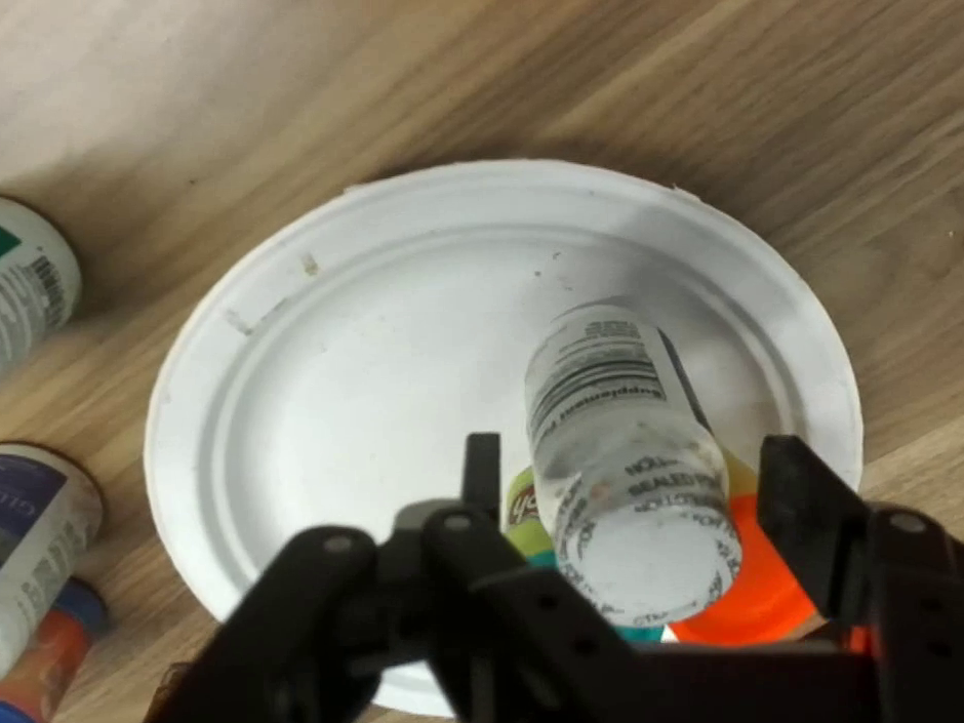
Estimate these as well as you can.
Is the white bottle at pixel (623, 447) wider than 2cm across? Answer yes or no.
yes

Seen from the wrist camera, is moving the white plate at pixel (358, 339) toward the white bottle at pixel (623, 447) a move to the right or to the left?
right

